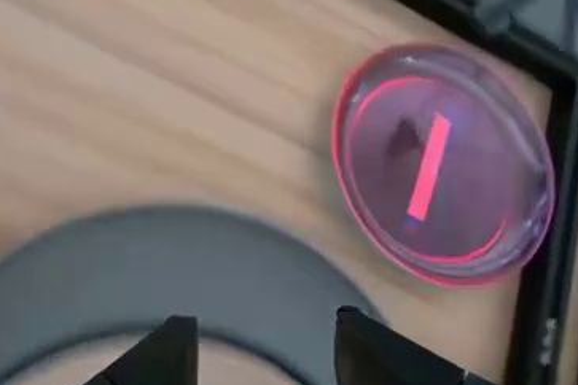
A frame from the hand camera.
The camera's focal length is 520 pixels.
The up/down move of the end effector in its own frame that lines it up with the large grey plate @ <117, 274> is 5.5 cm down.
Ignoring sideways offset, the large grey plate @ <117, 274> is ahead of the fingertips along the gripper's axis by 14.5 cm.
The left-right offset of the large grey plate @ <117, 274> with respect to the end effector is 6.6 cm to the left.
